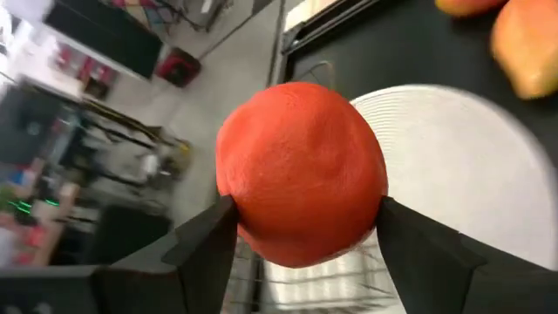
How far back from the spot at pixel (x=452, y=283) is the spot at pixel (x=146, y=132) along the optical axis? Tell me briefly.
I'd say 10.3 ft.
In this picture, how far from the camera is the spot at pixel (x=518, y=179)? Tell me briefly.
About 0.9 ft.
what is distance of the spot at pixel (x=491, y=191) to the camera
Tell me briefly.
0.9 ft or so.
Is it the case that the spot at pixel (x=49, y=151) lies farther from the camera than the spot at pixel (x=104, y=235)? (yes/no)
yes
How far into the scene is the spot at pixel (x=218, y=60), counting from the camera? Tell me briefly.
Looks like 10.3 ft.
